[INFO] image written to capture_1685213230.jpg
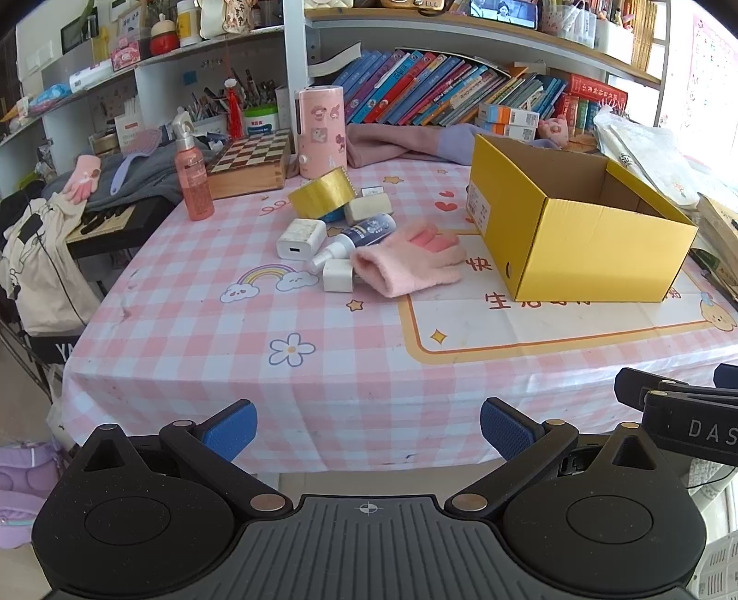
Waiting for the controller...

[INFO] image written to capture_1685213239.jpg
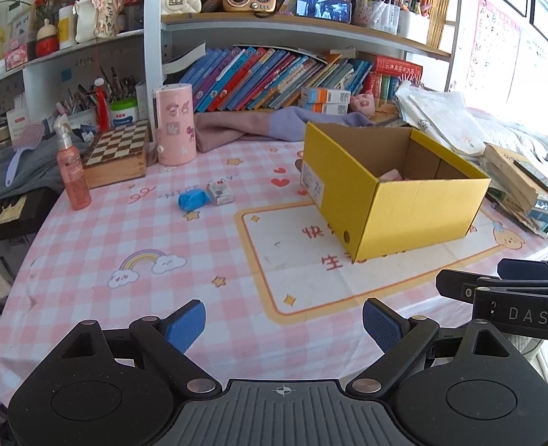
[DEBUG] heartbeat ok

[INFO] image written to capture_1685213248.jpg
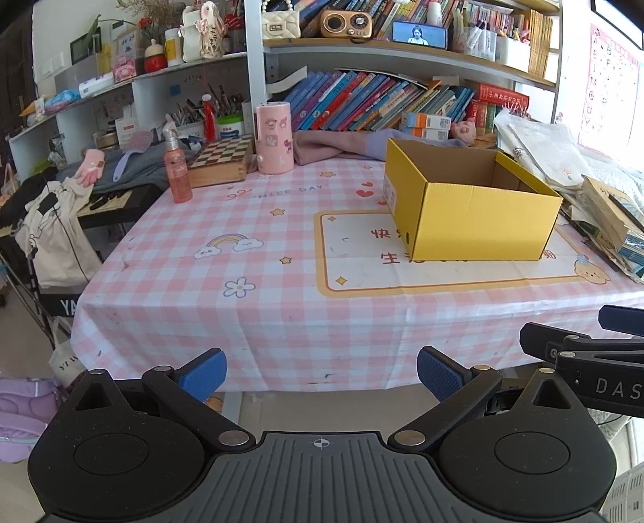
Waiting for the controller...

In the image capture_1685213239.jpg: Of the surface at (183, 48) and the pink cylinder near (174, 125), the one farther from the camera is the surface at (183, 48).
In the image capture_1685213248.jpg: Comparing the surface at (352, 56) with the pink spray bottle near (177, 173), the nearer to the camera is the pink spray bottle near (177, 173).
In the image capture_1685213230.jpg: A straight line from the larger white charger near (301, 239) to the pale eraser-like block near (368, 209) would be 95 millimetres long.
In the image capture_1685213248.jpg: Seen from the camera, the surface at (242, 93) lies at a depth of 898 millimetres.
